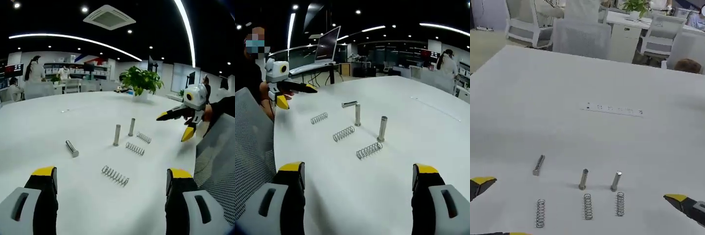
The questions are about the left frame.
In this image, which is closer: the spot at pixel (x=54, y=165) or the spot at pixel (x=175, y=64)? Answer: The spot at pixel (x=54, y=165) is the nearer one.
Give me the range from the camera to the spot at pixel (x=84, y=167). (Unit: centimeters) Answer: Estimated at 18.6 cm.
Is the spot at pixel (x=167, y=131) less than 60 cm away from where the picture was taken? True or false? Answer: true
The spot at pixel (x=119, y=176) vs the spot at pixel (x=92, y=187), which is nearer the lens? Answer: The spot at pixel (x=92, y=187), I think.
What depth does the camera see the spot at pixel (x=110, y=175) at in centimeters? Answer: Around 17.4 cm.
